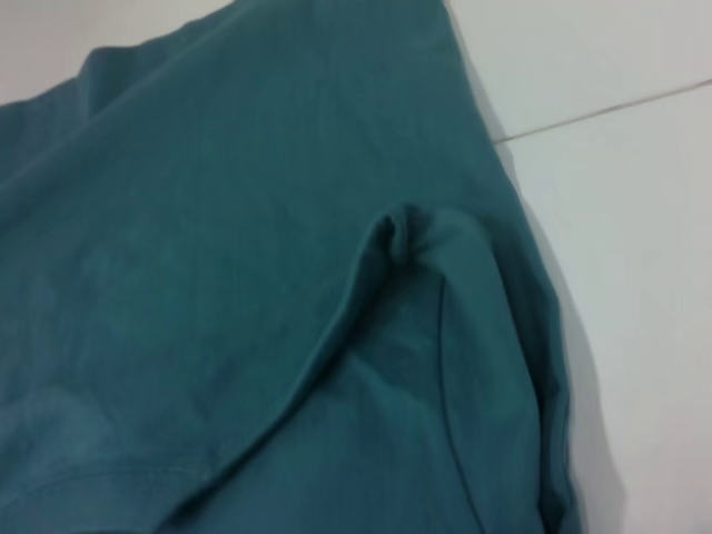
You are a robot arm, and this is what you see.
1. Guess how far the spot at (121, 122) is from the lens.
It's roughly 453 millimeters from the lens.
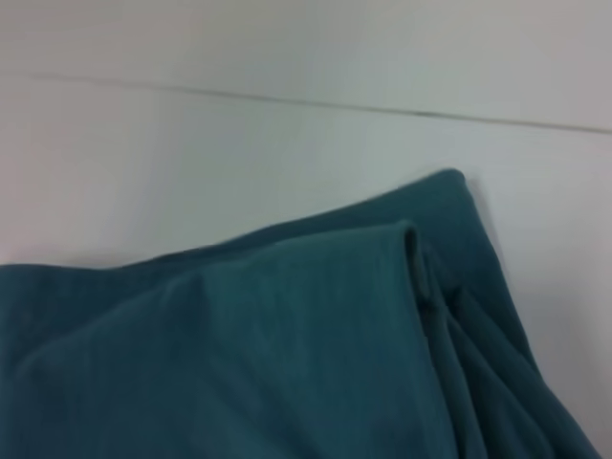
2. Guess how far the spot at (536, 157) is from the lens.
It's roughly 310 millimeters from the lens.
